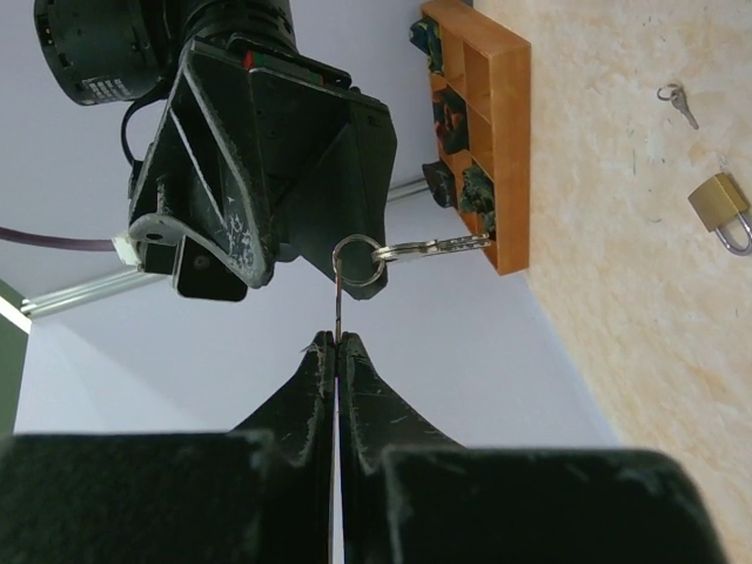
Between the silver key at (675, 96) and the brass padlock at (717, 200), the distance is 8.5 centimetres.
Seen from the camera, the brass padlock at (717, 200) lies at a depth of 35.5 centimetres.
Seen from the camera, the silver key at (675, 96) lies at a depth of 37.6 centimetres.
